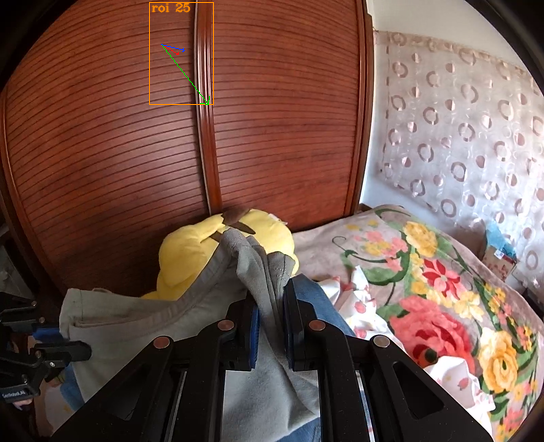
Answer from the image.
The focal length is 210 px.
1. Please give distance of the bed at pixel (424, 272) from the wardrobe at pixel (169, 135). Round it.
94 centimeters
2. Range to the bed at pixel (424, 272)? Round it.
61 centimeters
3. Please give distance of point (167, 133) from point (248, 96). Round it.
26 centimeters
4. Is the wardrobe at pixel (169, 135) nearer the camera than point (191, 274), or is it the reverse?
Point (191, 274)
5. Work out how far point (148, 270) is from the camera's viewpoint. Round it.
70 centimeters
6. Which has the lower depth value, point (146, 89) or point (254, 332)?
Point (254, 332)
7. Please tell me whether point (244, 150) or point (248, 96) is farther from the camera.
Point (244, 150)
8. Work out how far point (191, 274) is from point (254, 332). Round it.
36 centimeters
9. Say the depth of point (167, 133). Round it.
52 centimeters
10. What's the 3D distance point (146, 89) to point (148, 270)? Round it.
61 centimeters
